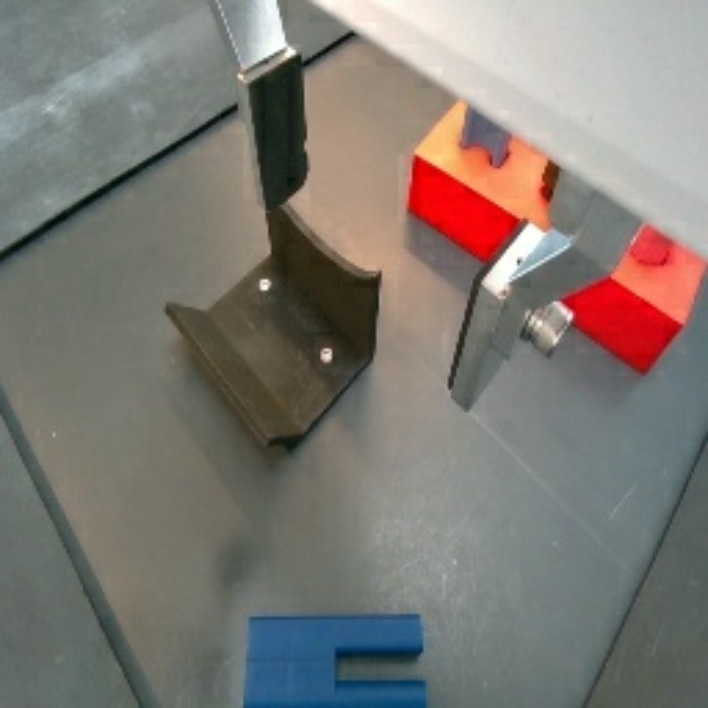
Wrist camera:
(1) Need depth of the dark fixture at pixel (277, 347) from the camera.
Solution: Looks like 34.0 cm.
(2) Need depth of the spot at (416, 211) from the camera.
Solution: Looks like 41.4 cm.
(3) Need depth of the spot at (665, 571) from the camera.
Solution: Looks like 26.2 cm.
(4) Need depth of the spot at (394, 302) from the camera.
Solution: Looks like 36.9 cm.
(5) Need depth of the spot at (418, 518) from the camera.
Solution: Looks like 28.9 cm.
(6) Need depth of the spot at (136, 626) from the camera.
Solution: Looks like 25.9 cm.
